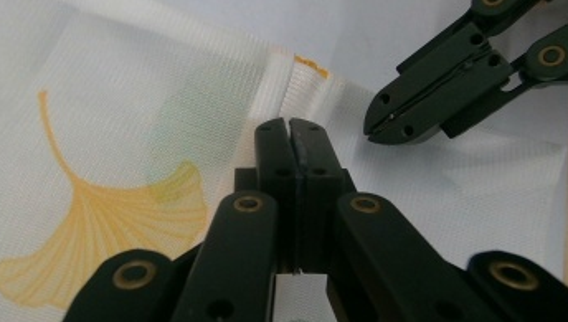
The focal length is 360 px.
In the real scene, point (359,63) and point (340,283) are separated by 9.1 centimetres, point to point.
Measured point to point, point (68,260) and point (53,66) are 5.8 centimetres apart.
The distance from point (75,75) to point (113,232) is 5.0 centimetres.
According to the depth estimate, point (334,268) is 6.7 centimetres from the camera.
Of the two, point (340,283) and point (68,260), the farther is point (68,260).
